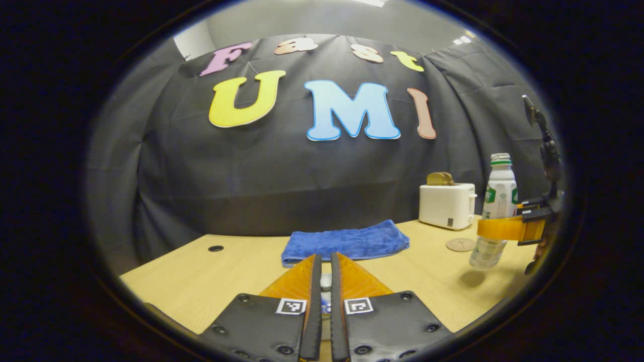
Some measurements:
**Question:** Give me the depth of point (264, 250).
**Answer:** 18.0 inches.

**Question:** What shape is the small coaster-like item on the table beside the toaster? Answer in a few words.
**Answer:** Round and flat

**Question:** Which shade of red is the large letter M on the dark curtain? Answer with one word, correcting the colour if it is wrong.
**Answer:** Blue

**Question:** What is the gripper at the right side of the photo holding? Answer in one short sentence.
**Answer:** It is holding a bottle with a green and white cap.

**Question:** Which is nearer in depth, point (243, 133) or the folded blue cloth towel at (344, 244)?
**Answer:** The folded blue cloth towel at (344, 244).

